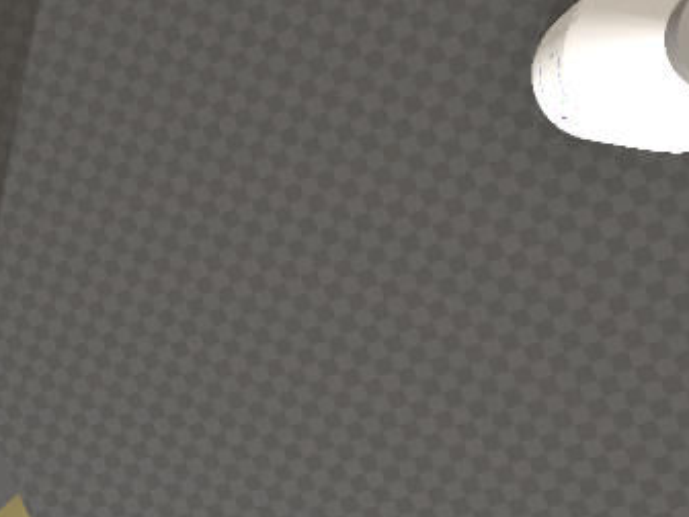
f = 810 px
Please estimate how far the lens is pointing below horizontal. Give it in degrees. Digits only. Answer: 78
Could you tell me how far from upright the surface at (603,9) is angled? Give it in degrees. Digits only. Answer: 27
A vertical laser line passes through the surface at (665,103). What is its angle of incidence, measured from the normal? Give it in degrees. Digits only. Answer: 63
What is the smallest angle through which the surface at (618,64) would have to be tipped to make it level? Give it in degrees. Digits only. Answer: 63
